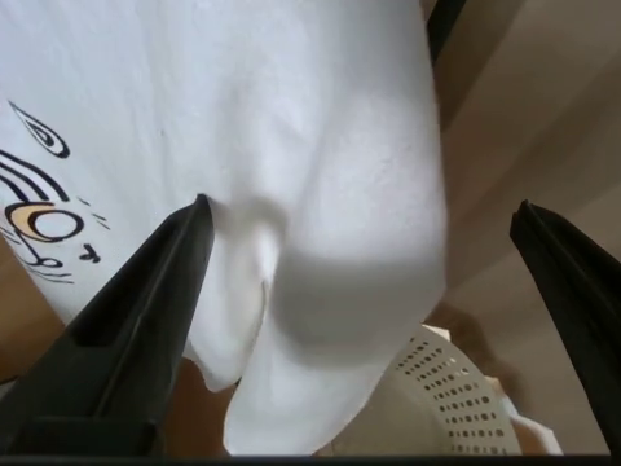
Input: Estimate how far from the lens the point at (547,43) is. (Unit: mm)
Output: About 519 millimeters.
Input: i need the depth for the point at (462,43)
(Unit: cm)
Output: About 60.2 centimeters.
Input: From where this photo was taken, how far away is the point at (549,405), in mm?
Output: About 967 millimeters.
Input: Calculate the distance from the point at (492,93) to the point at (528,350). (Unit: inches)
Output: About 23.3 inches.
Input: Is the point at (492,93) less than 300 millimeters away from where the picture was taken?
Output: No.
